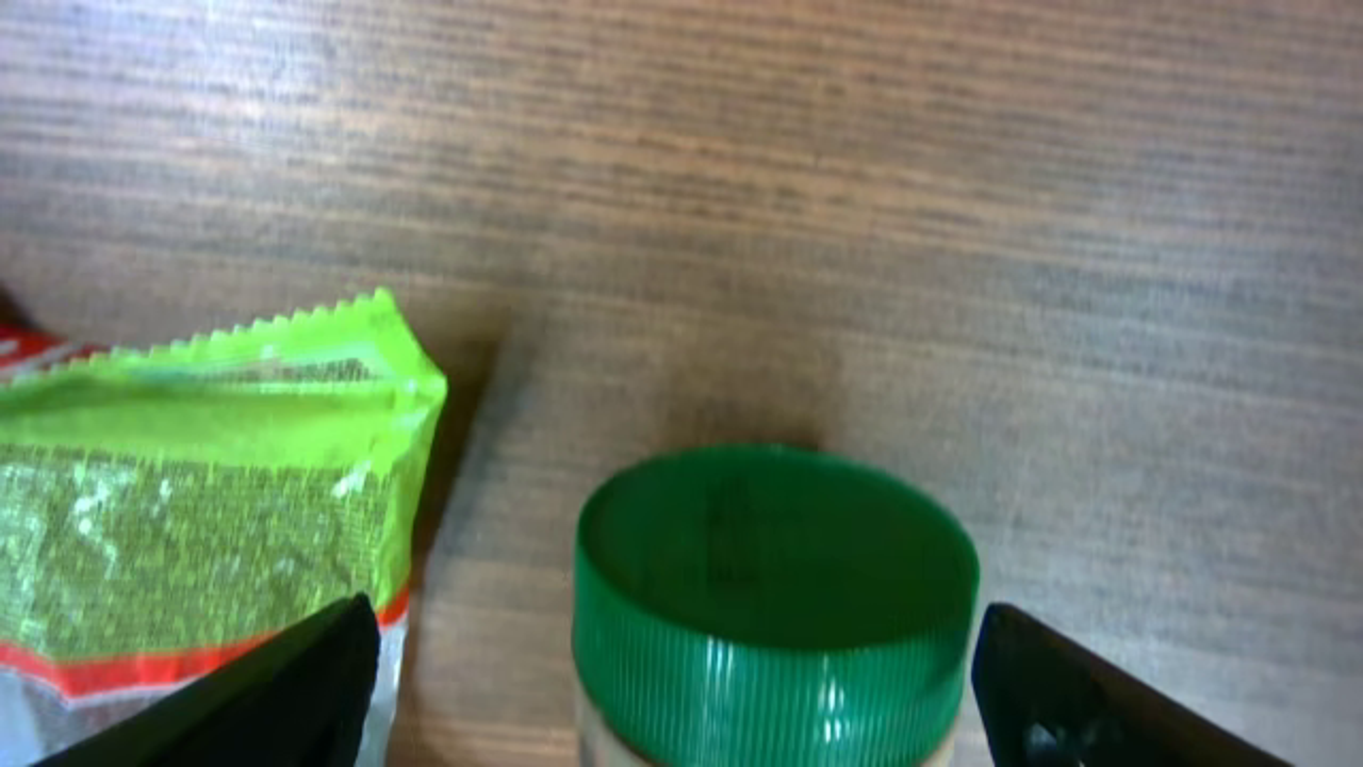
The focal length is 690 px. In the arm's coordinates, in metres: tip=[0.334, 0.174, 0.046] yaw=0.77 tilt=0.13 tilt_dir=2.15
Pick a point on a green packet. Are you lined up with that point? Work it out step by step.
Green packet: at (216, 454)
Where the gripper would land: (673, 635)
Gap right in the picture ≈ -0.075 m
Gap up in the picture ≈ 0.017 m
Picture right, in the arm's axes = (cos(yaw), sin(yaw)) = (cos(0.77), sin(0.77)) = (0.718, 0.696)
Picture up, in the arm's axes = (-sin(yaw), cos(yaw)) = (-0.696, 0.718)
Move = gap right × picture right + gap up × picture up = -0.075 × (0.718, 0.696) + 0.017 × (-0.696, 0.718) = (-0.066, -0.040) m
Target = tip + move = (0.334, 0.174) + (-0.066, -0.040) = (0.268, 0.134) m
Distance to move = √((-0.066)² + (-0.040)²) = 0.077 m
Lined up (within 0.02 m)? 0.077 ≥ 0.02, so no
